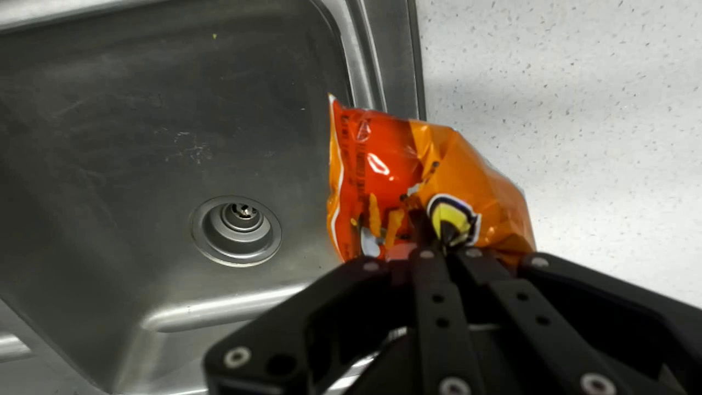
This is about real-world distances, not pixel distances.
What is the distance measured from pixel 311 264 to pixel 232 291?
12.2cm

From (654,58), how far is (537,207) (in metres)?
0.136

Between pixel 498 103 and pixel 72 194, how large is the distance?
1.499ft

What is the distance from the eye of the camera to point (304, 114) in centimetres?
42.3

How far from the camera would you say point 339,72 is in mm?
289

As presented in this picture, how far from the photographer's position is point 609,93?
29.7 centimetres

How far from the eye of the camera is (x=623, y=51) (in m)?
0.280

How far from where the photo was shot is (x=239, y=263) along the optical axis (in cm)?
54.6

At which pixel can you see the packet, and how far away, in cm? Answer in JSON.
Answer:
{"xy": [378, 159], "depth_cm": 15.4}

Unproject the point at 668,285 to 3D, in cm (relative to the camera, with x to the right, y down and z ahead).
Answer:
(33.3, 9.1, 42.5)

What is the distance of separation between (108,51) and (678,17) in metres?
0.456

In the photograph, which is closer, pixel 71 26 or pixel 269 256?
pixel 71 26

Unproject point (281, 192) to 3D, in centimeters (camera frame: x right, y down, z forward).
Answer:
(-8.6, -0.8, 48.1)

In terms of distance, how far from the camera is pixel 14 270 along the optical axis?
396mm

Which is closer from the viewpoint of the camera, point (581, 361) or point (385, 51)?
point (581, 361)

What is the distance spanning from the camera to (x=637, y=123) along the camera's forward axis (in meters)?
0.313

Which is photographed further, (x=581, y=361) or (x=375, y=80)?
(x=375, y=80)

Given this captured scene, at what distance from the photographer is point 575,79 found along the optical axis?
28.9 centimetres
